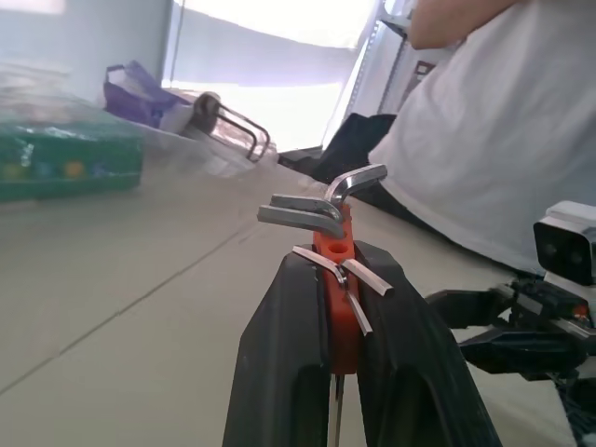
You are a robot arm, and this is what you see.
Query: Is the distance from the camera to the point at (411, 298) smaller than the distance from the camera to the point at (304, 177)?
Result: yes
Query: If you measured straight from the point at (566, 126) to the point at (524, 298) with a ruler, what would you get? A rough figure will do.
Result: approx. 43 cm
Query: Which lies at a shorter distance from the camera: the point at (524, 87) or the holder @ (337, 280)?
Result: the holder @ (337, 280)
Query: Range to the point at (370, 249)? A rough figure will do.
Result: approx. 9 cm
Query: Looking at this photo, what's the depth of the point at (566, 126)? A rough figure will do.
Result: approx. 53 cm
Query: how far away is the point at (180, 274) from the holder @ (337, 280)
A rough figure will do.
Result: approx. 30 cm
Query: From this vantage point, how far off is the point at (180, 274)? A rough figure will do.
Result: approx. 35 cm
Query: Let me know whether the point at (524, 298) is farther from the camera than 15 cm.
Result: yes
